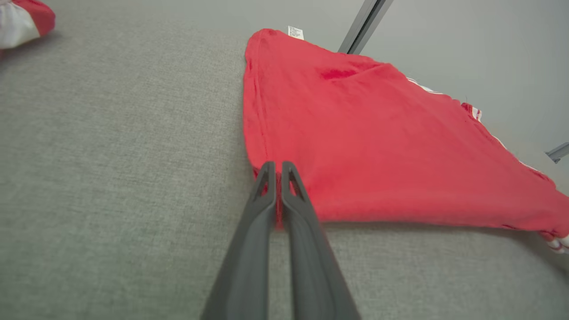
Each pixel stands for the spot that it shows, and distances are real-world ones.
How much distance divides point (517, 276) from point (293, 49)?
1.084ft

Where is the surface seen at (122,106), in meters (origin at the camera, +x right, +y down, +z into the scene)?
(-0.120, -0.035, 0.159)

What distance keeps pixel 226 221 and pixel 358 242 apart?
9.1 centimetres

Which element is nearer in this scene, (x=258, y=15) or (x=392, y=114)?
(x=392, y=114)

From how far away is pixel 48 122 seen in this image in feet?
0.442

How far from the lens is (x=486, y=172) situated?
0.228 meters

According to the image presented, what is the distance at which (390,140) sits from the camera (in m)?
0.217

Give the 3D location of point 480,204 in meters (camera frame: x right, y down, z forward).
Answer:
(0.178, 0.046, 0.188)

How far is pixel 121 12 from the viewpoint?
25.7 centimetres

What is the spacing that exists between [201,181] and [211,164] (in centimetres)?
1.5

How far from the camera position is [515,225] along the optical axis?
0.195 meters

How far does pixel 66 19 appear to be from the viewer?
0.699 feet

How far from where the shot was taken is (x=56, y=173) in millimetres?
119

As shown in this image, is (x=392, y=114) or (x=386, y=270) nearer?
(x=386, y=270)

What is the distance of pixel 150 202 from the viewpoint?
125 millimetres

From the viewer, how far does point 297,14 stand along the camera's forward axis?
21.69 inches

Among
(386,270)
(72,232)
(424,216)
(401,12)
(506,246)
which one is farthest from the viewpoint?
(401,12)

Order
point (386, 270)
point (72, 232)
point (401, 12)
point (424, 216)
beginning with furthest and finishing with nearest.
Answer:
1. point (401, 12)
2. point (424, 216)
3. point (386, 270)
4. point (72, 232)

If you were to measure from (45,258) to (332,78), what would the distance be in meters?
0.292

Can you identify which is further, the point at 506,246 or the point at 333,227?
the point at 506,246

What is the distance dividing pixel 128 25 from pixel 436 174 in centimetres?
36.4

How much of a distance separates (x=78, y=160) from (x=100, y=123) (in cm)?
3.1

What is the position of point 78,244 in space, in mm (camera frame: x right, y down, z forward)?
(-103, 46, 104)
